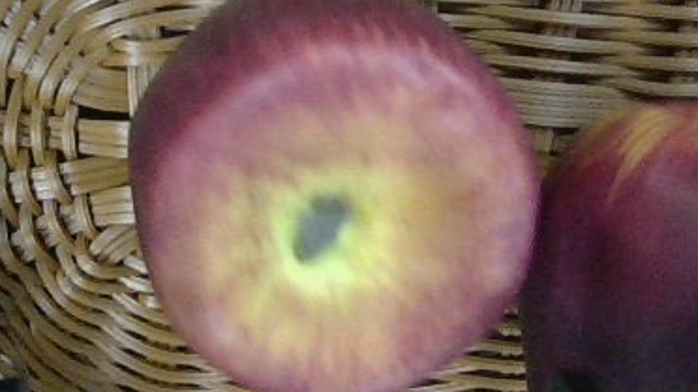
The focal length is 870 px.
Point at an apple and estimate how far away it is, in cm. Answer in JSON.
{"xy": [336, 171], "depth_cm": 13.6}
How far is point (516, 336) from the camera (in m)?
0.225
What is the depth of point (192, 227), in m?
0.140
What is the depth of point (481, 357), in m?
0.225
